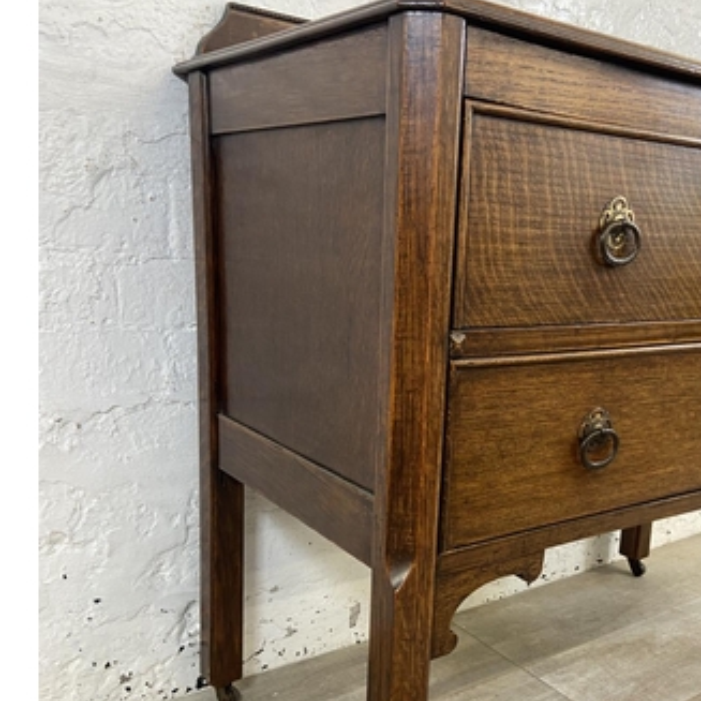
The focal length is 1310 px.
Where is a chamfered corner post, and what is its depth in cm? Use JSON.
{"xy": [410, 416], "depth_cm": 116.2}
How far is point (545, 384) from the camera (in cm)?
124.7
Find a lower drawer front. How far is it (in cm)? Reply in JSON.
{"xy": [637, 423], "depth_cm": 134.2}
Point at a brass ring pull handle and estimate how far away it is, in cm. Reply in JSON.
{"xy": [618, 234], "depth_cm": 125.5}
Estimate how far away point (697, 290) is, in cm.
134.9
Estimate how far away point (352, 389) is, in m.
1.247
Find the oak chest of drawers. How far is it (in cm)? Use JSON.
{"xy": [491, 311], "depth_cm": 118.8}
